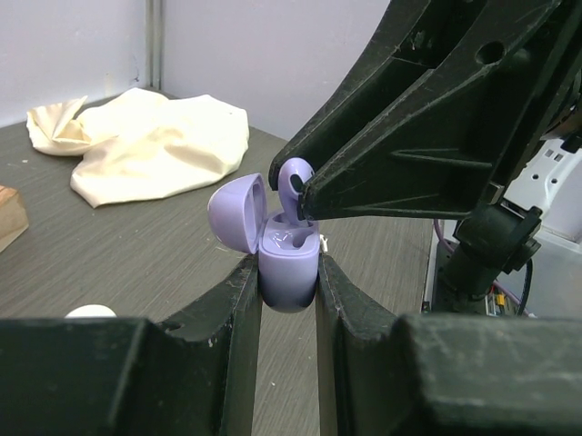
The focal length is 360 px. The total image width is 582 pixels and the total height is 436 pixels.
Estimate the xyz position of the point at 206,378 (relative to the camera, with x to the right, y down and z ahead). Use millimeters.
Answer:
(-13, 24, 54)

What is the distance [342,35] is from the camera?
67.4 cm

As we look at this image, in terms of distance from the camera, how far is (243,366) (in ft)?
0.29

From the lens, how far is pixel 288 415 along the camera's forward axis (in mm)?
316

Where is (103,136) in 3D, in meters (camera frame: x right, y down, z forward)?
(-0.279, -0.123, 0.525)

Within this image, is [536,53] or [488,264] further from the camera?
[488,264]

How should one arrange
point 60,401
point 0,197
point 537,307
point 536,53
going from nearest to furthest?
point 60,401, point 536,53, point 0,197, point 537,307

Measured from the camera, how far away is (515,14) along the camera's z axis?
0.11 meters

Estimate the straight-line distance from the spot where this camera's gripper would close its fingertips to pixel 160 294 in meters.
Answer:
0.28

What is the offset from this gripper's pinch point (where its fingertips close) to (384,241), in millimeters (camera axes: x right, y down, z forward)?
(149, 18, 412)

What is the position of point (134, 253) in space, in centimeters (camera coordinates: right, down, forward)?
(-18.8, 4.1, 42.4)

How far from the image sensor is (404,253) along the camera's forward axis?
1.788ft

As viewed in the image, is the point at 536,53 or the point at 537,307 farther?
the point at 537,307

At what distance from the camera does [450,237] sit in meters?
0.61

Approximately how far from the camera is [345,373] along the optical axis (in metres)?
0.06

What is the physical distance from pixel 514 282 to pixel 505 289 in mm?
39

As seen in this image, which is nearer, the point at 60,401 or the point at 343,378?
the point at 60,401

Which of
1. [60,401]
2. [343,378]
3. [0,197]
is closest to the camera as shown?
[60,401]

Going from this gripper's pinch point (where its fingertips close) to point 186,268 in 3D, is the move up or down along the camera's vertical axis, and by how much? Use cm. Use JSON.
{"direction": "down", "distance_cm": 4.2}

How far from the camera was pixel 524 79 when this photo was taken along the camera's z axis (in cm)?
12.1

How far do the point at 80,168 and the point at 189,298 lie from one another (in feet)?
0.86

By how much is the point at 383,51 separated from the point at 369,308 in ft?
0.34

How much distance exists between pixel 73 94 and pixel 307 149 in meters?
0.75

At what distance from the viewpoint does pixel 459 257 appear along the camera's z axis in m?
0.47

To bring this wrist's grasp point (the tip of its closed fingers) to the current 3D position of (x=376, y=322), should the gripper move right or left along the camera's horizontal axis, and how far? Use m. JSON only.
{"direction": "right", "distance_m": 0.020}

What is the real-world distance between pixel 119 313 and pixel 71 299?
5.2 cm

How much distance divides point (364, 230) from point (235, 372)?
514 millimetres
